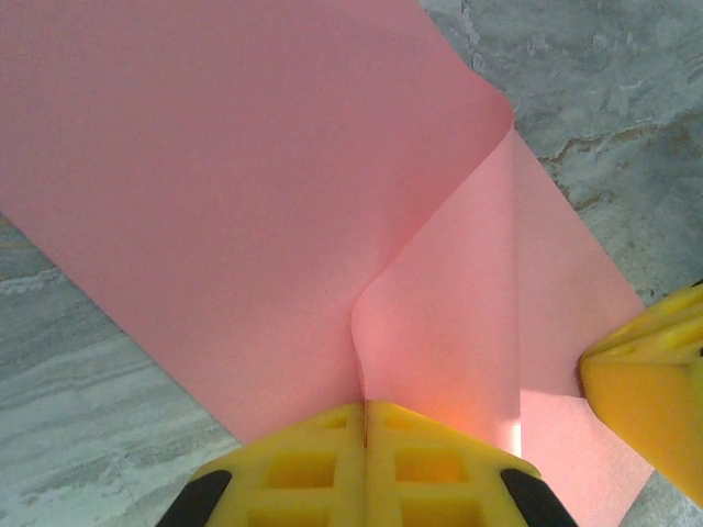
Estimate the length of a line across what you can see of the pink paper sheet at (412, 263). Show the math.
Actual size ≈ 13.3 cm
Endpoints: (57, 263), (612, 263)
Size in pixels = 612 - 57 = 555 px
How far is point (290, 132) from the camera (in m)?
0.094
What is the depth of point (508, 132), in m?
0.111
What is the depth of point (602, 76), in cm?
12.2
